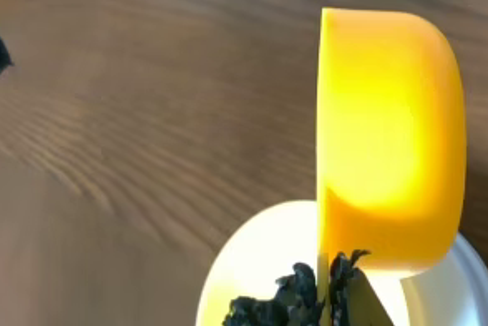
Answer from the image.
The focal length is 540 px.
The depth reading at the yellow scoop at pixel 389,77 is 0.109 m.
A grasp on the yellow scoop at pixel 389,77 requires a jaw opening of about 0.031 m.
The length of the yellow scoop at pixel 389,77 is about 0.057 m.
